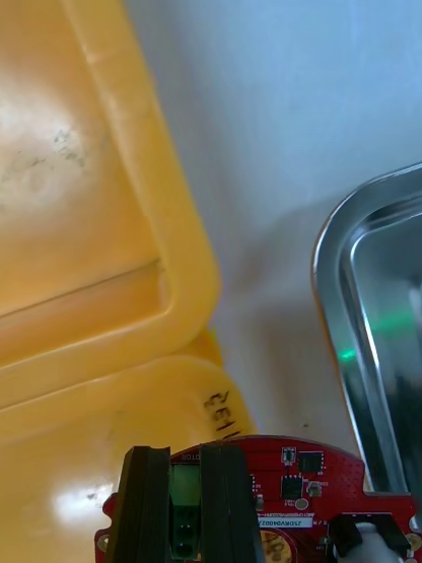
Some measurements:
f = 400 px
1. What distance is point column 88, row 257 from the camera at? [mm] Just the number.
192
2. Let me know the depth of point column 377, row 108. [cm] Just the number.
18.4
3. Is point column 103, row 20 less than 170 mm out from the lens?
Yes
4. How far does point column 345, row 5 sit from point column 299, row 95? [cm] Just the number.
4.1
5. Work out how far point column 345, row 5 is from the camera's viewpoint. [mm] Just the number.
171
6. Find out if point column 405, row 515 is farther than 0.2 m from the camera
No
